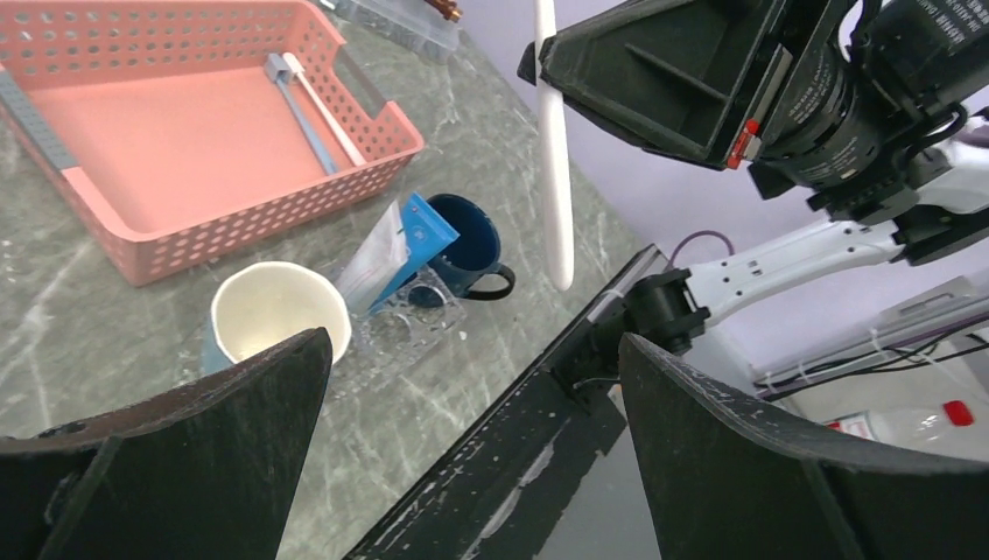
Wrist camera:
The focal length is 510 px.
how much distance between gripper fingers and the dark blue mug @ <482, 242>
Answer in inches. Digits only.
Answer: 14.7
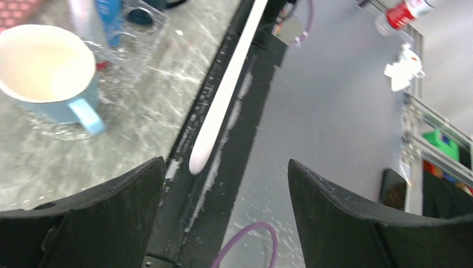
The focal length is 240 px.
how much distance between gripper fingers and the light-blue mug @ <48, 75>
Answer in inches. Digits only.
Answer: 10.2
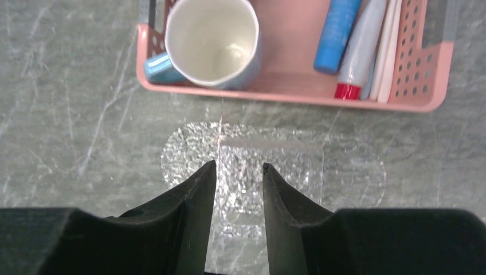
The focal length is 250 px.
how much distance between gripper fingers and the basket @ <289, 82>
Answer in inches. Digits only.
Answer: 7.8
